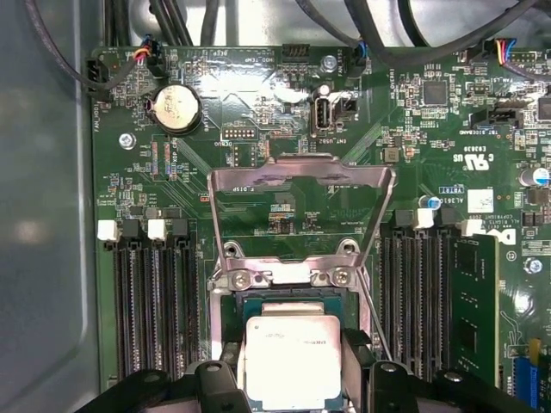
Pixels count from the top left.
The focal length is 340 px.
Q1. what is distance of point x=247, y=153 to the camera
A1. 16.2 cm

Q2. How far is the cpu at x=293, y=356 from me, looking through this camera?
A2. 15.3 cm

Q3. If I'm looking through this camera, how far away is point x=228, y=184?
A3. 16.2 cm

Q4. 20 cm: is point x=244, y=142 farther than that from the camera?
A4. no

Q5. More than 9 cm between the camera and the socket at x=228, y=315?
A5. yes

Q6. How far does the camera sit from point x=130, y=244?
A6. 14.9 cm

